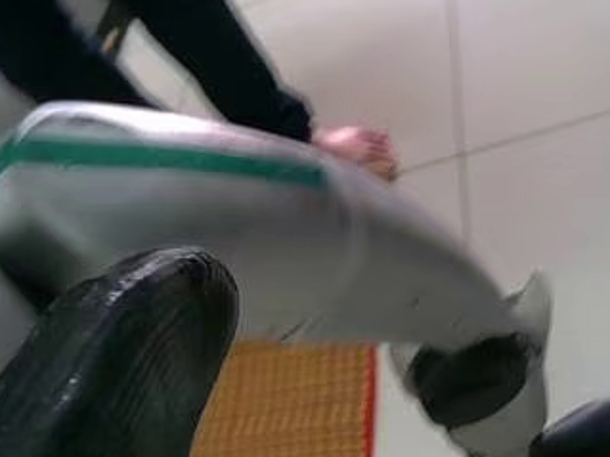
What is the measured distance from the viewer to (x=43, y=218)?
0.822ft

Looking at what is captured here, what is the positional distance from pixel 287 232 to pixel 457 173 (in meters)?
0.692

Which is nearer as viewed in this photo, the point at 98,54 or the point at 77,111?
the point at 77,111

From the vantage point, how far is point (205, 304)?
92 mm

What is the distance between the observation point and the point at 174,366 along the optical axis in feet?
0.268

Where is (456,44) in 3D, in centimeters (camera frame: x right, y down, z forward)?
(21.6, -26.3, 108.1)

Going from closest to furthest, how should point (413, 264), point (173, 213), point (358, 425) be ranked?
point (173, 213), point (413, 264), point (358, 425)

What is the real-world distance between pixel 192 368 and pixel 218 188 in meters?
0.190

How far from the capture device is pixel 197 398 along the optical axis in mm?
92

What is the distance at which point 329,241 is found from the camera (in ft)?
1.050

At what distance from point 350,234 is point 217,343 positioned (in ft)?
0.770

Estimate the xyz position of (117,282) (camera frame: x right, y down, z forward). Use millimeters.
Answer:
(-20, 6, 87)

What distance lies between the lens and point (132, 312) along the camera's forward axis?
3.07 inches

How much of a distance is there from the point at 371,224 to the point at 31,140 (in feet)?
0.485

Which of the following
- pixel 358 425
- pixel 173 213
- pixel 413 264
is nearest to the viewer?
pixel 173 213

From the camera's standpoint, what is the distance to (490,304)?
450 mm

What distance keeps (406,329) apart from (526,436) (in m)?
0.277

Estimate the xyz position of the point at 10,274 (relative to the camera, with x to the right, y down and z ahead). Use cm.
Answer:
(-9.2, 1.4, 25.6)

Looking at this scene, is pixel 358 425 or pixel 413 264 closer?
pixel 413 264

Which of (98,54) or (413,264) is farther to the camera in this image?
(98,54)

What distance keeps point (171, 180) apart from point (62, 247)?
4.0cm

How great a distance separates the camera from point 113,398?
73 millimetres

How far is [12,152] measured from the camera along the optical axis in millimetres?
252
